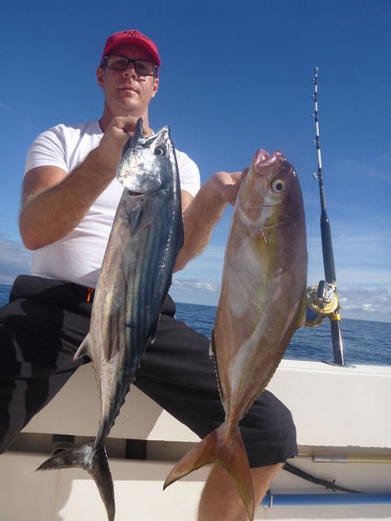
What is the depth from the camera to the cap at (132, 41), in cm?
122.8
